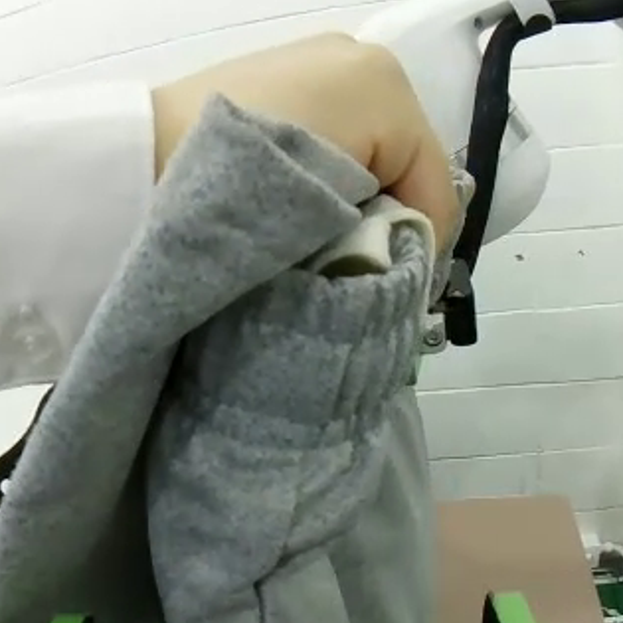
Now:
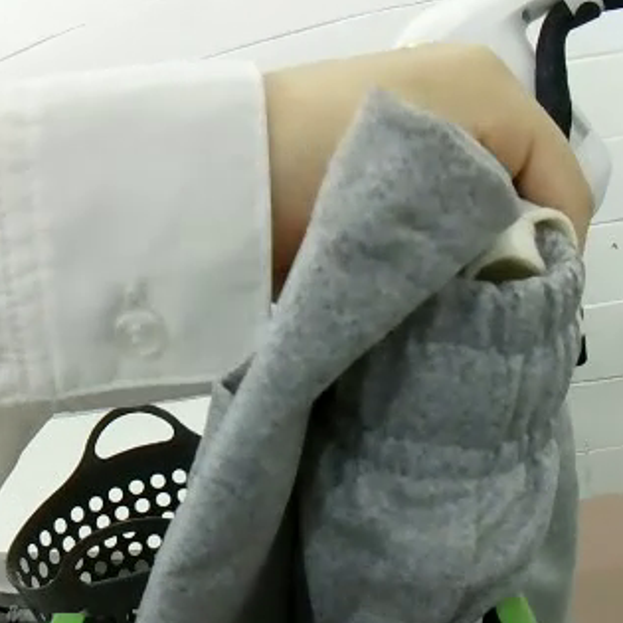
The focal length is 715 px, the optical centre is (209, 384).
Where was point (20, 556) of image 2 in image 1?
out of view
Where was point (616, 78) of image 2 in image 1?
[595, 87]
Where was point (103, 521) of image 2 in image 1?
hidden
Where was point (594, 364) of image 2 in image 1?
[550, 367]
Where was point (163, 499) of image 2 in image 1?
hidden
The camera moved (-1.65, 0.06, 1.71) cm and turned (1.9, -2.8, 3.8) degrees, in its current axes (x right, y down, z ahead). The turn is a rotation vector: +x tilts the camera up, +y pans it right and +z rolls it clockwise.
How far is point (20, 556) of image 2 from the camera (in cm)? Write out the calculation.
In image 1: out of view, so can't triangulate
Estimated depth ≈ 62.6 cm
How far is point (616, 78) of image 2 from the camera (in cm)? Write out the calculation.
In image 1: (595, 87)
Lens distortion: too large to triangulate
Estimated depth ≈ 127.3 cm
